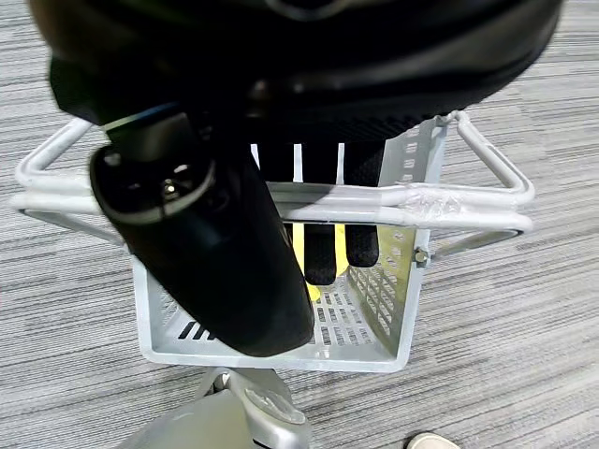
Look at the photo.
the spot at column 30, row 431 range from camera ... 50 cm
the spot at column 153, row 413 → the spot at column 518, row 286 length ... 83 cm
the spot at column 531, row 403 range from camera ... 60 cm
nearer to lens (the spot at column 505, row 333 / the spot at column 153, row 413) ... the spot at column 153, row 413
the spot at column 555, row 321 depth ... 65 cm
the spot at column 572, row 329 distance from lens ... 65 cm
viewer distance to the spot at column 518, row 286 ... 67 cm
